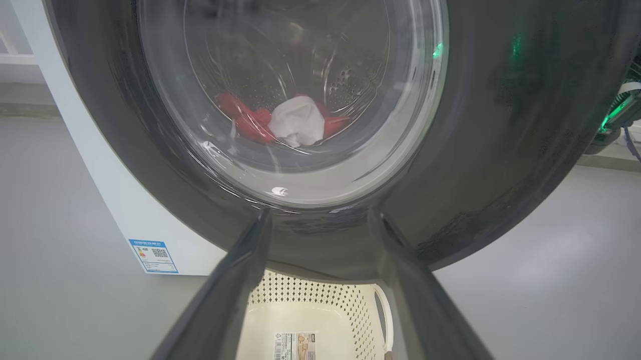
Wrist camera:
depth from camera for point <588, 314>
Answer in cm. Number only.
57.4
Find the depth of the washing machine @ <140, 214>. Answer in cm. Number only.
40.8
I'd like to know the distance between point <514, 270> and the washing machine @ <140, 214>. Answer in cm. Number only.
91.0
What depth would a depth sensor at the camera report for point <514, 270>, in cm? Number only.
67.1
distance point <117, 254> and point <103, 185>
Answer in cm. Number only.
31.2
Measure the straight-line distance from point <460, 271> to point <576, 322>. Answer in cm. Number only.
28.6
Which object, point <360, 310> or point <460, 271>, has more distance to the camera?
point <460, 271>
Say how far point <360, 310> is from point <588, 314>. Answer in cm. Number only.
62.3
